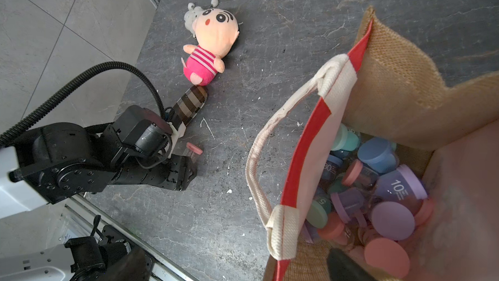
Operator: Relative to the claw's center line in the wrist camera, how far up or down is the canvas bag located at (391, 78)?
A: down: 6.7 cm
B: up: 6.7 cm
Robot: B
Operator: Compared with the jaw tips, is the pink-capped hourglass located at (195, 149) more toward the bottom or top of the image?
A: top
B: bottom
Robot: A
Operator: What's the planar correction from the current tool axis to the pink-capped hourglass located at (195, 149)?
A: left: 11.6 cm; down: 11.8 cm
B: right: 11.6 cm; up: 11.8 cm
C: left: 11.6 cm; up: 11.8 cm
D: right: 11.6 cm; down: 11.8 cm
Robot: A
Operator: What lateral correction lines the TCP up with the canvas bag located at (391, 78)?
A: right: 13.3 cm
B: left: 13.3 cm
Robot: A
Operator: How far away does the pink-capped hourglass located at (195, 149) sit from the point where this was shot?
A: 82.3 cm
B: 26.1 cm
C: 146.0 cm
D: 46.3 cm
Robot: D
